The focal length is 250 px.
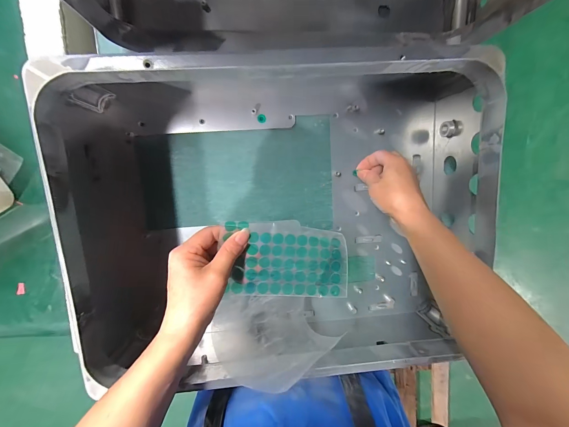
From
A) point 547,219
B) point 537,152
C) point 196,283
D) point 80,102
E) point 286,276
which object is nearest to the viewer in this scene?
point 196,283

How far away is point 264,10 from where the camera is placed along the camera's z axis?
325 mm

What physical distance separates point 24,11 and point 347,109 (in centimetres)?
41.3

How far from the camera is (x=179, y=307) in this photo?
21.5 centimetres

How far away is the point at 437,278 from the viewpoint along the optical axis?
0.256 m

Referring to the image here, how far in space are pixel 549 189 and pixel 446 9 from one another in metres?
1.279

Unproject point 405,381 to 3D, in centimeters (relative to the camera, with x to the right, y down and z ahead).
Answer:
(56.3, 77.9, 117.9)

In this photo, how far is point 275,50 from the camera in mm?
322

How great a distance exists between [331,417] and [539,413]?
0.199 meters

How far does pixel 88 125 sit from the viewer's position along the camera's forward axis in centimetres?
31.3

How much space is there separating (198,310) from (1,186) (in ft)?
1.088

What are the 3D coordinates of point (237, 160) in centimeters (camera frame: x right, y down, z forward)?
(-6.7, -7.6, 36.0)

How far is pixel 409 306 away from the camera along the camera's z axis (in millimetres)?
409

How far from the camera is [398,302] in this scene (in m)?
0.406

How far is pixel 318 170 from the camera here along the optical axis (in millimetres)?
367

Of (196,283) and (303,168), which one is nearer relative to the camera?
(196,283)

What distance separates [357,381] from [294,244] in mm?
237

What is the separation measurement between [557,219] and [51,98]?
5.959 ft

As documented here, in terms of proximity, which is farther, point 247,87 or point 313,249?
point 247,87

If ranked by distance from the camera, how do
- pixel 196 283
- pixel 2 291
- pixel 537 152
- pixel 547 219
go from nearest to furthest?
pixel 196 283
pixel 2 291
pixel 537 152
pixel 547 219

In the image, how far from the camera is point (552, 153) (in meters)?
1.087

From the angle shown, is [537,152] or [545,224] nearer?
[537,152]

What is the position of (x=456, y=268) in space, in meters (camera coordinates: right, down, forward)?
(0.164, 0.053, 0.243)
